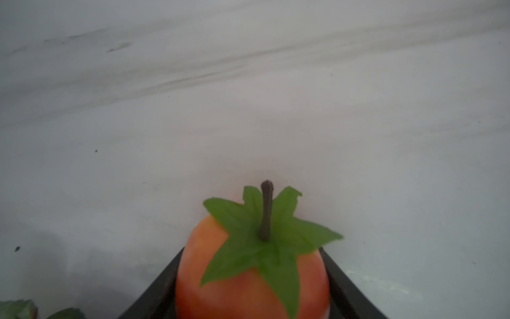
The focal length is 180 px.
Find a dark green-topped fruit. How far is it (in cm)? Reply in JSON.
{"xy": [252, 270], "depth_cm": 5.9}
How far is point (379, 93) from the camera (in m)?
0.102
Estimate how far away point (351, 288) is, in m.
0.067
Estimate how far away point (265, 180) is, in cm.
10.3
